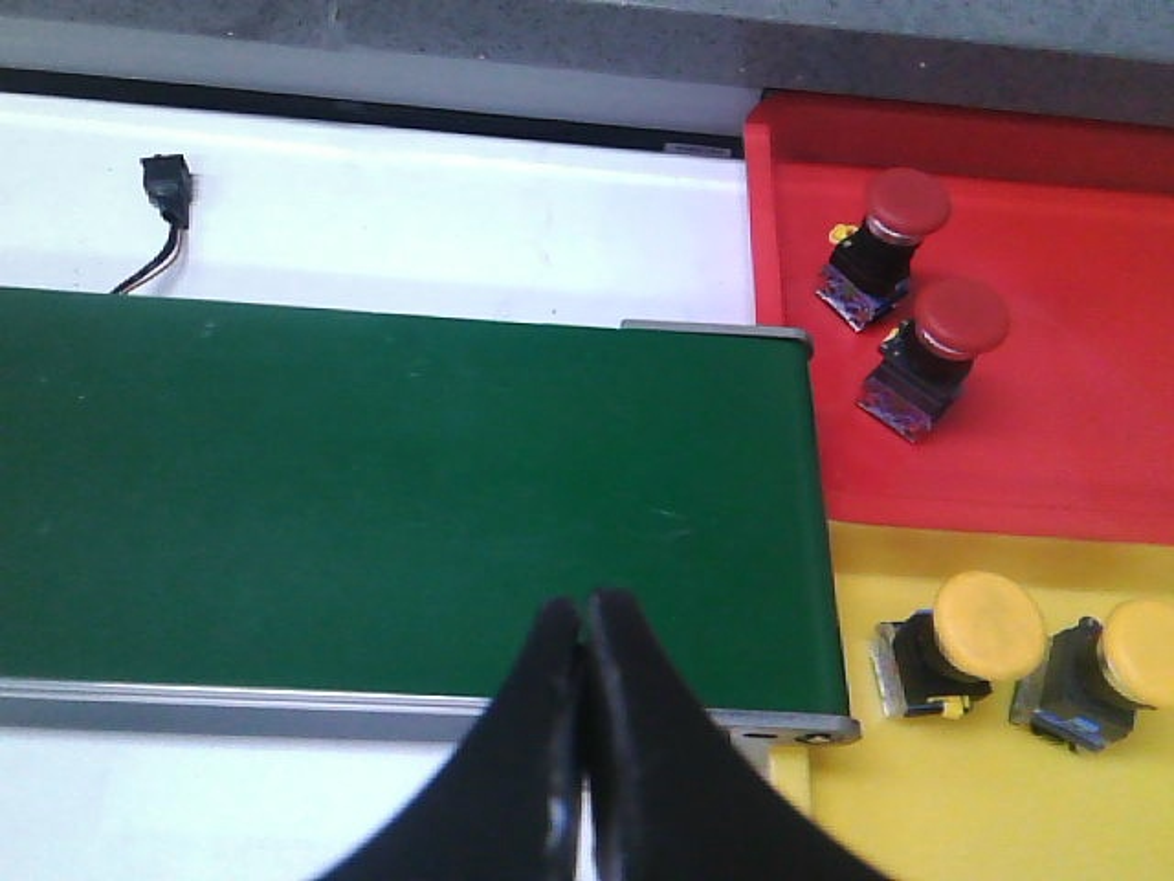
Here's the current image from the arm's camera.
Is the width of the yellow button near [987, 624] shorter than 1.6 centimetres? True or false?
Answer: false
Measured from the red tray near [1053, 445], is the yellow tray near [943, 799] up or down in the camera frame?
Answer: down
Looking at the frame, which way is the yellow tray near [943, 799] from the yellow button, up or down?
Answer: down
